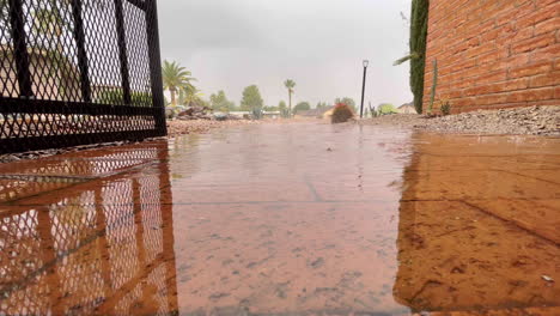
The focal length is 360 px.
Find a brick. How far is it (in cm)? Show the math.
Pixel: (531, 95)
Edge pixels: (507, 97), (553, 92)
Span in the image = sqrt((553 - 507)^2 + (97 - 92)^2) = 46 px
Actual span: about 29.0 cm
Depth = focal length * actual span / span in the image = 360 * 29.0 / 46 = 227.0 cm
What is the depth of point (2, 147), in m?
1.294
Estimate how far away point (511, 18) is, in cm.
245.0
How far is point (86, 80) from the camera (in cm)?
159.4
